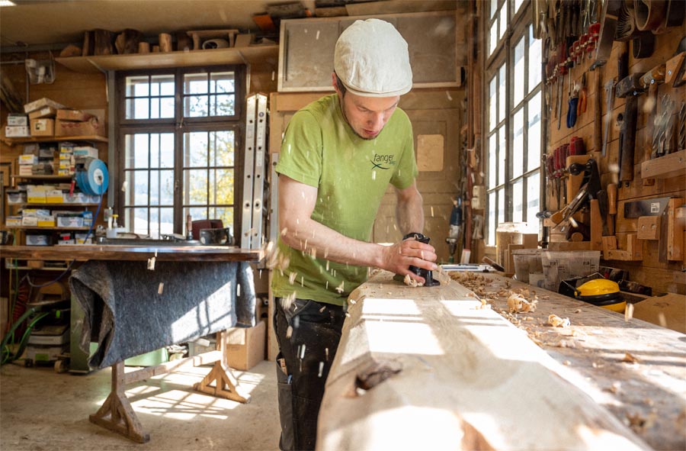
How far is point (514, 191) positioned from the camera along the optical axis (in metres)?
3.43

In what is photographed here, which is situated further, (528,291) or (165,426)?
(165,426)

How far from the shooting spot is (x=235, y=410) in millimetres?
3357

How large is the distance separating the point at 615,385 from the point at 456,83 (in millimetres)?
4506

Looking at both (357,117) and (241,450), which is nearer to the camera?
(357,117)

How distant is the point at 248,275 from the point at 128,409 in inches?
46.2

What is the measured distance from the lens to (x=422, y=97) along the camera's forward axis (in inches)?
192

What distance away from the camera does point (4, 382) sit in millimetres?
3961

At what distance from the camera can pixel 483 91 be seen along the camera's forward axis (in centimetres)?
436

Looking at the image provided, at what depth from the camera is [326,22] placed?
5.04 m

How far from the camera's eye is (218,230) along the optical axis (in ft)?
16.3

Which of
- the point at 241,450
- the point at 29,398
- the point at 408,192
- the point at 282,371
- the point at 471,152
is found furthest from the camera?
the point at 471,152

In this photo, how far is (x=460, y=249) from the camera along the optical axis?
4645mm

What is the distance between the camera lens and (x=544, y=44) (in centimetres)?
239

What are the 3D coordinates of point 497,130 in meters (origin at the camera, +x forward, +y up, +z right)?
(3.96, 0.76, 1.24)

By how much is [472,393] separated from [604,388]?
0.17m

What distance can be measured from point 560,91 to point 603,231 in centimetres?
80

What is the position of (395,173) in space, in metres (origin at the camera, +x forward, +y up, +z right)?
(1.90, 0.20, 0.20)

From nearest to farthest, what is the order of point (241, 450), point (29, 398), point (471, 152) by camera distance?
point (241, 450), point (29, 398), point (471, 152)

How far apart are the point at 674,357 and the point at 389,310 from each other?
0.47 m

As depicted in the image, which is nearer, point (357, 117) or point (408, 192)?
point (357, 117)

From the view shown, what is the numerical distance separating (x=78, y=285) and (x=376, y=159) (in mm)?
1974

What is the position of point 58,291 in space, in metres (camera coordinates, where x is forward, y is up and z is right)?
(6.04, -0.80, -3.47)
